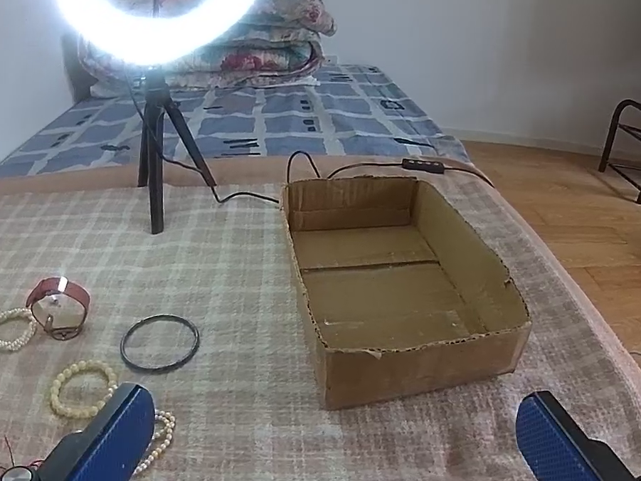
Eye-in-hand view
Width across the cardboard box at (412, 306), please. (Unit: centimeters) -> Best guess: 18.8 cm.
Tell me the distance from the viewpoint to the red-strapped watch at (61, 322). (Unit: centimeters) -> Roughly 35.7 cm from the viewpoint.
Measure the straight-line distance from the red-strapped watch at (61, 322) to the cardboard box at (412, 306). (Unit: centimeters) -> Around 33.8 cm, point to point.
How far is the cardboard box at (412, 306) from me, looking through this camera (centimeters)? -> The depth is 40.8 cm.
